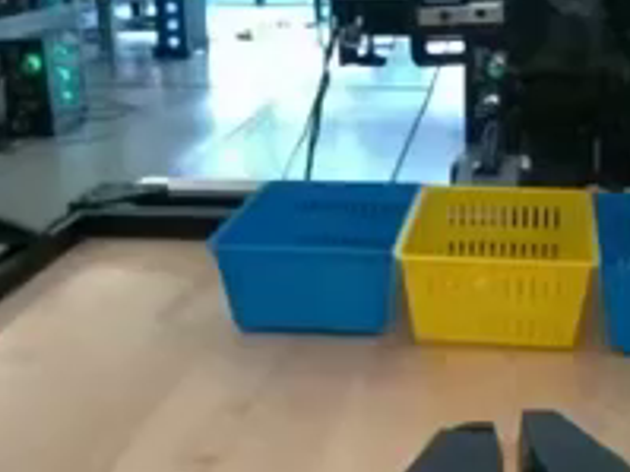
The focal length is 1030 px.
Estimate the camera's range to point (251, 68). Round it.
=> 18 feet
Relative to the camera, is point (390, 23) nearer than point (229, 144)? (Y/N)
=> Y
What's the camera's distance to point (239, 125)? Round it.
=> 15 feet
